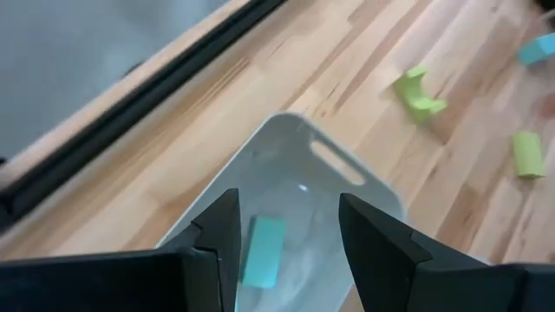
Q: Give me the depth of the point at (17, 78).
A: about 1053 mm
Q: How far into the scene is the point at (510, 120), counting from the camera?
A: about 400 mm
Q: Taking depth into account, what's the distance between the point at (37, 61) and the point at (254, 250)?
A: about 1322 mm
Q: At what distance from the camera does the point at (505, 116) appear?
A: about 399 mm
